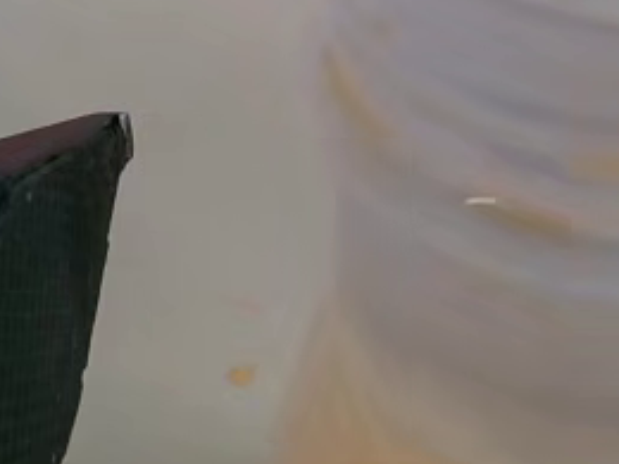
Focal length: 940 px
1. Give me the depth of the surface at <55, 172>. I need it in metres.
About 0.082 m
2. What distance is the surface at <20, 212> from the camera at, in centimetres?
About 7.5 cm
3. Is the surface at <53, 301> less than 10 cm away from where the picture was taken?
Yes
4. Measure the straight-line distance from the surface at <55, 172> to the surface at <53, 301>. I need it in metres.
About 0.011 m
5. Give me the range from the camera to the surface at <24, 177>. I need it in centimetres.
About 7.8 cm
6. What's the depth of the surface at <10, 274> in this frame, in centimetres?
About 7.3 cm
